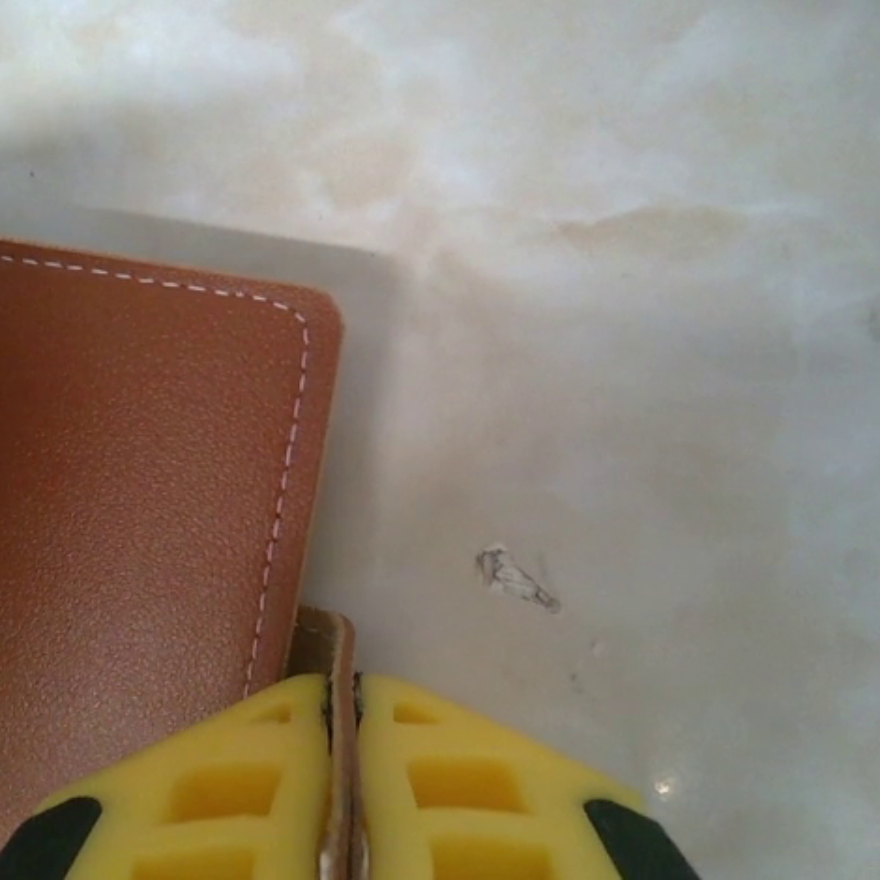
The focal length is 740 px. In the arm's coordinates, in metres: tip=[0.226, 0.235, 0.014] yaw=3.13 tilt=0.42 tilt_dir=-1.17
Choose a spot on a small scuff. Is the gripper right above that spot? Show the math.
Small scuff: pixel (513, 577)
Where the gripper would land: (352, 700)
Error right in the picture ≈ 0.021 m
Error up in the picture ≈ 0.017 m
Picture right, in the arm's axes = (cos(yaw), sin(yaw)) = (cos(3.13), sin(3.13)) = (-1.000, 0.012)
Picture up, in the arm's axes = (-sin(yaw), cos(yaw)) = (-0.012, -1.000)
Move = error right × picture right + error up × picture up = 0.021 × (-1.000, 0.012) + 0.017 × (-0.012, -1.000) = (-0.021, -0.017) m
Target = tip + move = (0.226, 0.235) + (-0.021, -0.017) = (0.205, 0.218) m
Length of the move = √((-0.021)² + (-0.017)²) = 0.027 m
Lined up (within 0.02 m)? 0.027 ≥ 0.02, so no
